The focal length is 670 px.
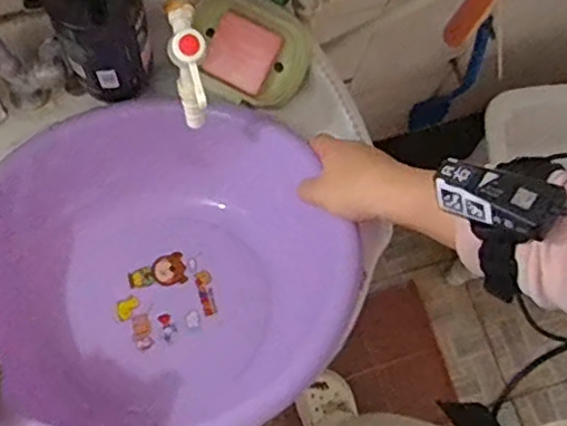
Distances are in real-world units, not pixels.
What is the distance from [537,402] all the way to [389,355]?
29.6 centimetres

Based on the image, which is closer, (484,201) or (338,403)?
(484,201)

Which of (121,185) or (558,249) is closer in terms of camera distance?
(558,249)

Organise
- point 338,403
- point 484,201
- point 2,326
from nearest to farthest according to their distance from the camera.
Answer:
point 484,201, point 2,326, point 338,403

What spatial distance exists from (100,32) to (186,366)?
11.50 inches

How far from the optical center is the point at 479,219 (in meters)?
0.411

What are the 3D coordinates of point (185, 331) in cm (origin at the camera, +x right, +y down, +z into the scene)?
(-8.9, 10.7, 59.6)

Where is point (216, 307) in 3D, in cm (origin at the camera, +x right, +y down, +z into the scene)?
(-6.2, 8.7, 61.0)

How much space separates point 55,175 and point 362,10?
0.430m

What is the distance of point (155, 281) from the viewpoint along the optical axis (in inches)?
24.83

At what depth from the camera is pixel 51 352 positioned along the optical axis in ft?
1.905

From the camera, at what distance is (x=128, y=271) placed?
25.10 inches

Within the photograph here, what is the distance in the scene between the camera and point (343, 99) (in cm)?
64.9

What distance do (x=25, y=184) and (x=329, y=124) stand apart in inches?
11.58

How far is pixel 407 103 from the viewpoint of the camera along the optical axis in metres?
1.334

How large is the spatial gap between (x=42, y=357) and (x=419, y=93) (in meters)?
0.943

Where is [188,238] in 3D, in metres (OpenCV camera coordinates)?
(-0.094, 0.025, 0.655)

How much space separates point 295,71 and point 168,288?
0.799ft

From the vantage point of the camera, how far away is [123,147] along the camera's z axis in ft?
2.097

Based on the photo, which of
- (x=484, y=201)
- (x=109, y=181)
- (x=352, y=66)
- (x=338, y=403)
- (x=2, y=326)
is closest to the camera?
(x=484, y=201)

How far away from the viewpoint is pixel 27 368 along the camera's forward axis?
559 mm

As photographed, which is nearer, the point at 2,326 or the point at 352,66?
the point at 2,326

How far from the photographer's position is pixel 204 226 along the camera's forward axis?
658 mm
